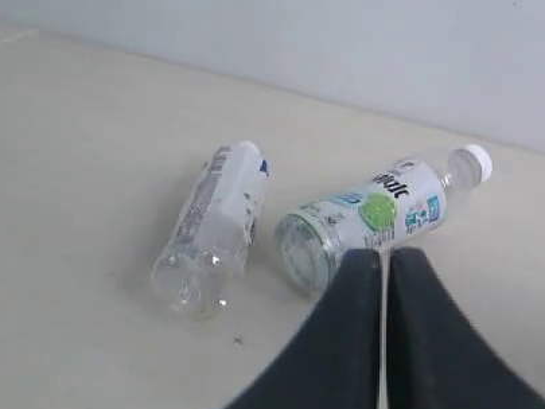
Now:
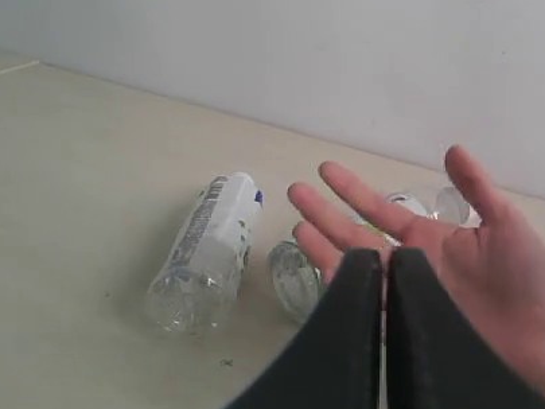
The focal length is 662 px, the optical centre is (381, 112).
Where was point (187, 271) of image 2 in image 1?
[192, 248]
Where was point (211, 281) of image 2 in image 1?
[217, 260]
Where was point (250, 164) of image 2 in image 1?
[256, 131]
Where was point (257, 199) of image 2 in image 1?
[262, 169]
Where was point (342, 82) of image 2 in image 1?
[347, 42]
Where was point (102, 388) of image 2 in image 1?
[111, 370]
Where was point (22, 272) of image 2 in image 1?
[26, 252]
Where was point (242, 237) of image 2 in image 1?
[248, 210]
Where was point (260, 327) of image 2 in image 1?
[270, 302]
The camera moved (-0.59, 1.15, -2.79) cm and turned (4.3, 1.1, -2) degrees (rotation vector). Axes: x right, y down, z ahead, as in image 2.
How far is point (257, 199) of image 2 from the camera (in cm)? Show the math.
Match in image 1: (262, 169)
Lens distortion: small
Without the rotation = (262, 169) rotated by (-4.3, -1.1, 2) degrees = (245, 215)
Shift in y = 215 − 199 = 16 px
Pixels from centre = 215 − 112 = 103 px
Depth = (focal length × move down − pixels from centre × move ahead) / shift = (662 × 1.15 − 103 × (-2.79)) / 16 = (761.3 − (-287.37)) / 16 = 1048.67 / 16 = 65.5 cm
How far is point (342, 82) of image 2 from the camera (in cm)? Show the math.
Match in image 1: (347, 42)
Lens distortion: small
Without the rotation = (347, 42) rotated by (-4.3, -1.1, 2) degrees = (336, 91)
Shift in y = 91 − 82 = 9 px, too small to triangulate
Depth ≈ 84.7 cm
